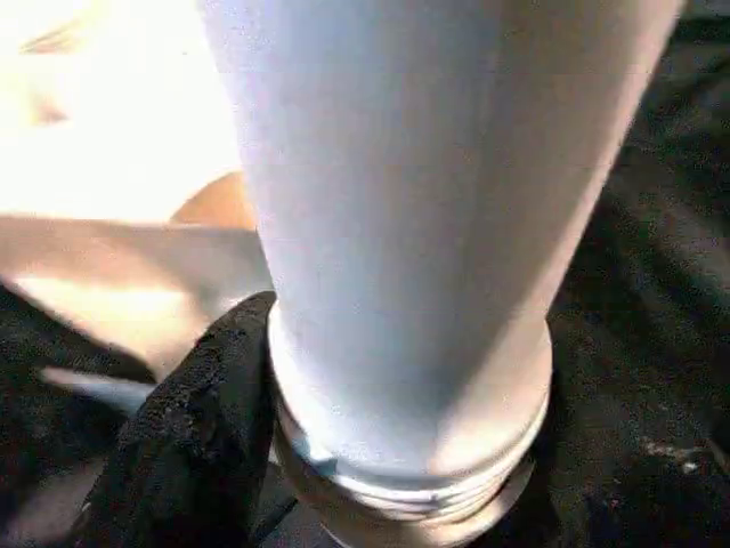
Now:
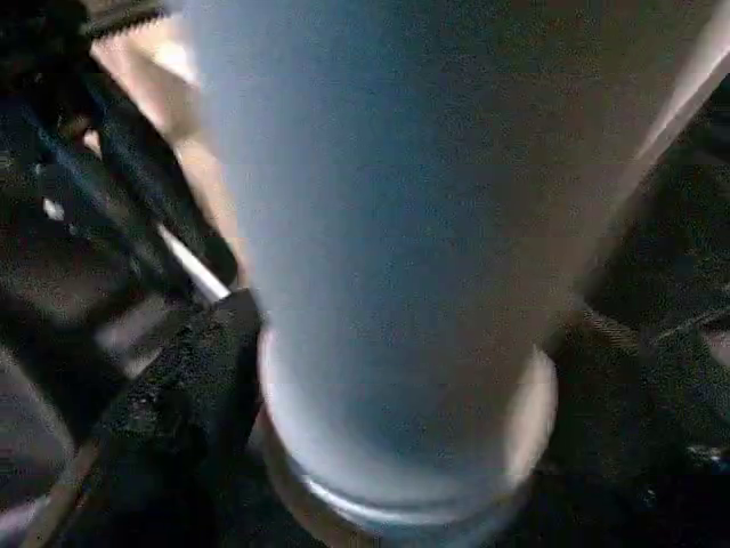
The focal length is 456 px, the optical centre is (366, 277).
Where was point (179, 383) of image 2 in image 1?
on the gripper
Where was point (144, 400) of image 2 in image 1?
on the gripper
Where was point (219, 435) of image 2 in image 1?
on the gripper
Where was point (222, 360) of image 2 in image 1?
on the gripper
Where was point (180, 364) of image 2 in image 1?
on the gripper
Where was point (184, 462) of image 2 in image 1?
on the gripper
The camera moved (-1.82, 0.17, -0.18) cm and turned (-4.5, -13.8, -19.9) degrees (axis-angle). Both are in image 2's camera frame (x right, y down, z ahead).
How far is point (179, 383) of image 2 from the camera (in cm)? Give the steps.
In image 1: it moves with the camera, so can't triangulate
Depth by eye ≈ 7.2 cm
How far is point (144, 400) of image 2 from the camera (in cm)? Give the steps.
In image 1: it moves with the camera, so can't triangulate
Depth by eye ≈ 6.7 cm
